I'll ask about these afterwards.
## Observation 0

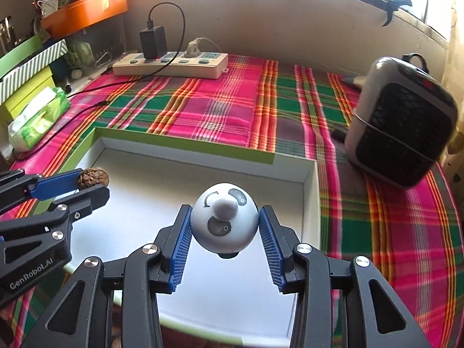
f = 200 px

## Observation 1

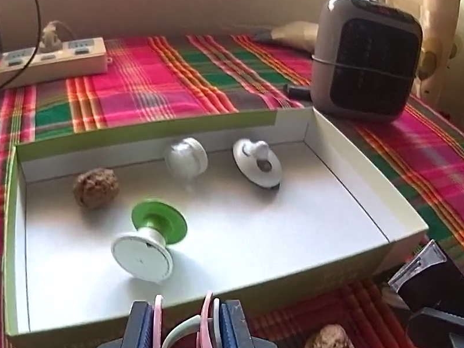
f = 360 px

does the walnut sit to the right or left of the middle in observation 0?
left
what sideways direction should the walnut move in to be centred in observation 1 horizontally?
right
